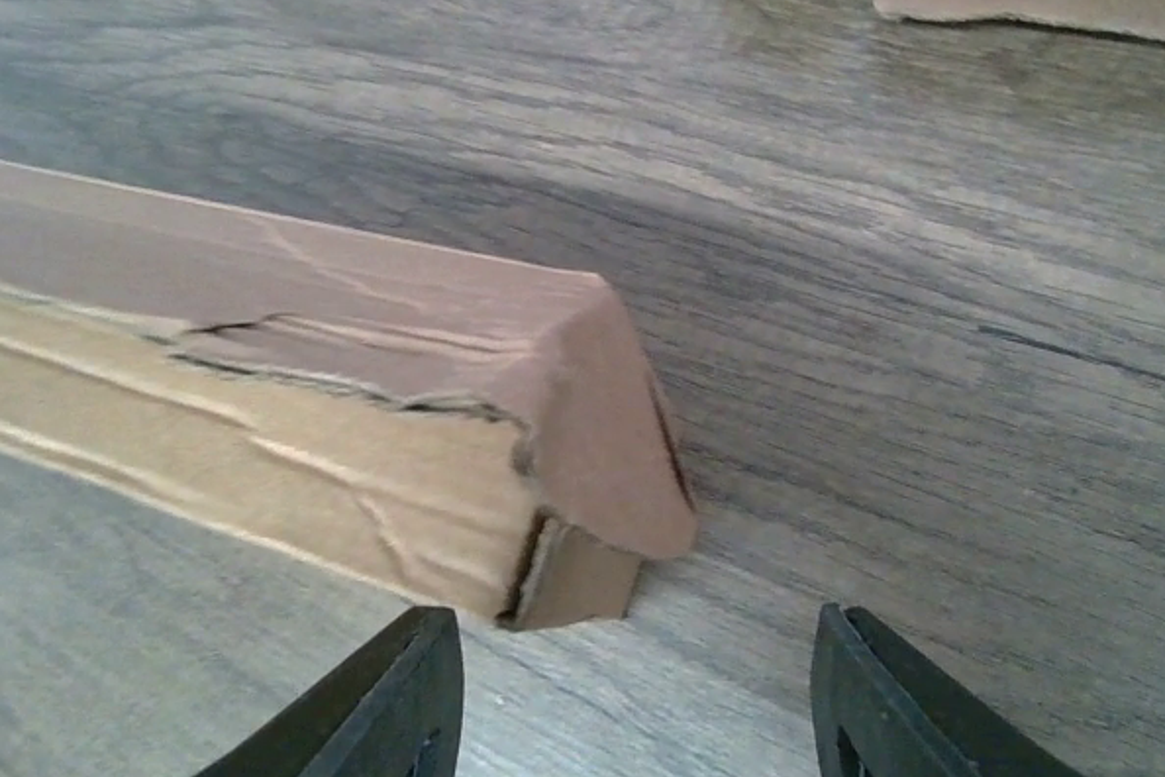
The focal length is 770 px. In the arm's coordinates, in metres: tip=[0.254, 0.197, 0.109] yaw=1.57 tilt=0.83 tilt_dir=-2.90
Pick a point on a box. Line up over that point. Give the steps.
Box: pixel (434, 424)
Going straight down, the gripper lands at: (735, 658)
Gap right in the image ≈ -0.029 m
Gap up in the image ≈ 0.030 m
Image right, in the arm's axes = (cos(yaw), sin(yaw)) = (cos(1.57), sin(1.57)) = (0.001, 1.000)
Image up, in the arm's axes = (-sin(yaw), cos(yaw)) = (-1.000, 0.001)
Move = gap right · image right + gap up · image up = -0.029 · (0.001, 1.000) + 0.030 · (-1.000, 0.001) = (-0.030, -0.029) m
Goal = tip + move = (0.254, 0.197) + (-0.030, -0.029) = (0.224, 0.168) m
Length of the move = √((-0.030)² + (-0.029)²) = 0.042 m
Lined up already (within 0.02 m)? 0.042 ≥ 0.02, so no
